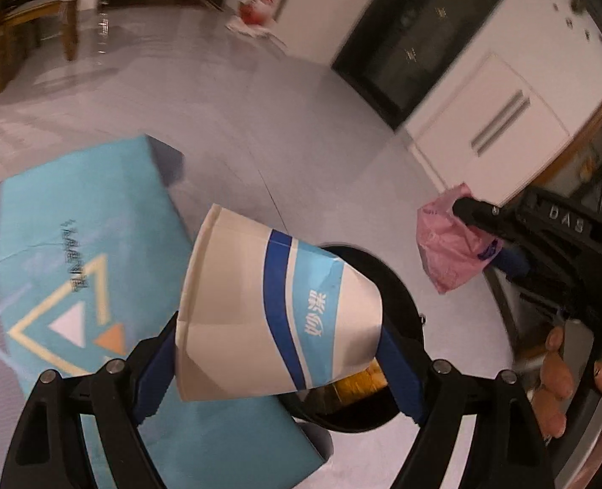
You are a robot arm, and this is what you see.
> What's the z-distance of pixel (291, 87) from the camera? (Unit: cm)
about 128.3cm
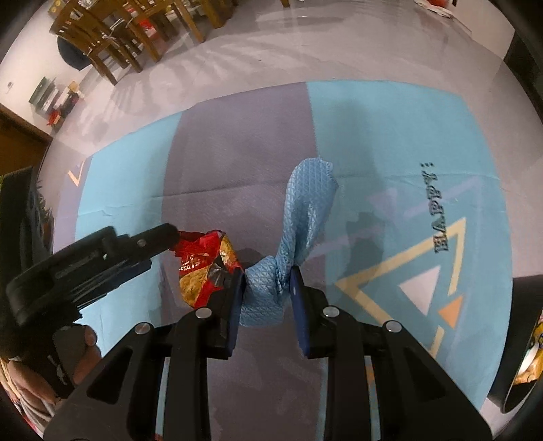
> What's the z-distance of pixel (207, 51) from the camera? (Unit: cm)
about 80.7cm
